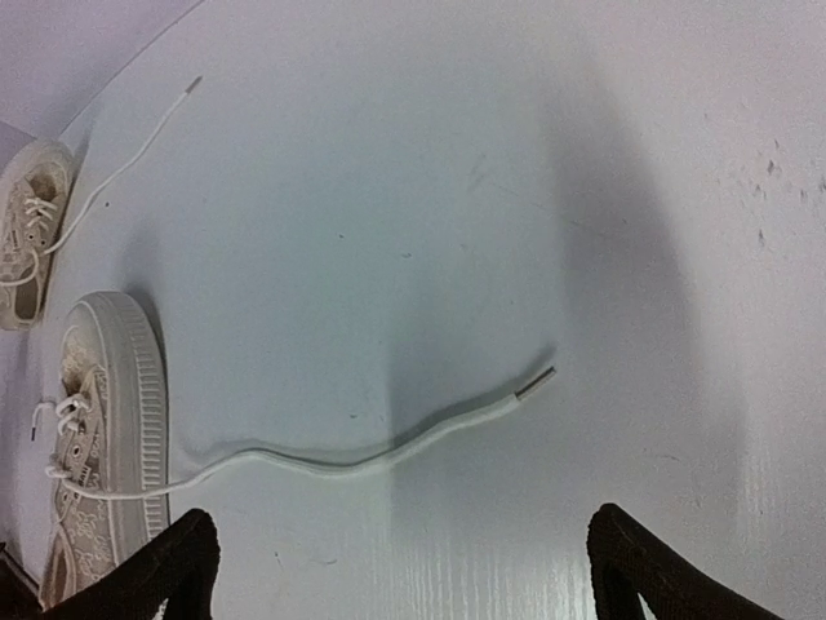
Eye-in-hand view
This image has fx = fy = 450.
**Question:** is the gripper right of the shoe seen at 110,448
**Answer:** Yes.

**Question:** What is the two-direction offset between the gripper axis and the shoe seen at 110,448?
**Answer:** 182 millimeters to the left, 88 millimeters down.

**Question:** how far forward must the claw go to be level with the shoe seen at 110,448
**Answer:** 102 millimeters.

